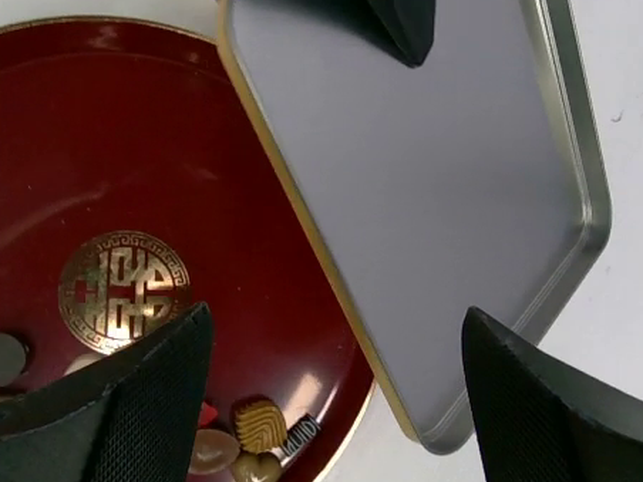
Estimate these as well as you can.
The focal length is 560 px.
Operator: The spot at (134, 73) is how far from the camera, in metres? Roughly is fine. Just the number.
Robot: 0.33
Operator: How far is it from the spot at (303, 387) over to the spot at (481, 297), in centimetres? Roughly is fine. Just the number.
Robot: 14
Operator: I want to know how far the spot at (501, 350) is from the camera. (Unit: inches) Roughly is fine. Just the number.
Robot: 4
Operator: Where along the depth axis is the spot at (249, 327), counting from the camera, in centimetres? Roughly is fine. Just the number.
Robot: 33
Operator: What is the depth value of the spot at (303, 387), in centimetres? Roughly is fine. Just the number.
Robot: 34
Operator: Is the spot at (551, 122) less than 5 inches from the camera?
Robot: no
